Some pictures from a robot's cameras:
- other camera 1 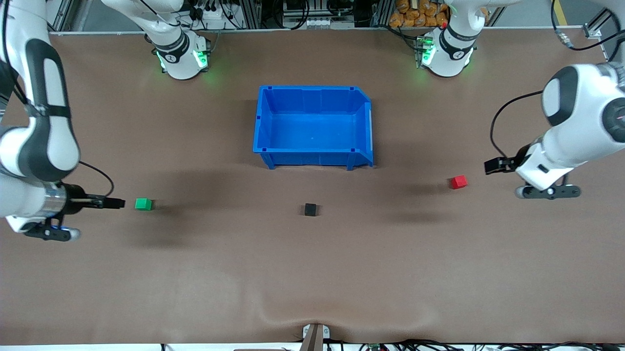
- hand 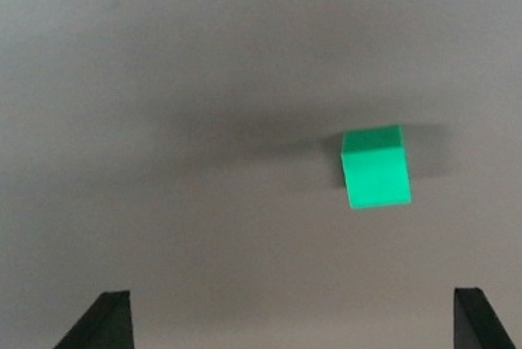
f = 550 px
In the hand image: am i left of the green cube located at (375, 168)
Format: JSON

{"estimate": true}

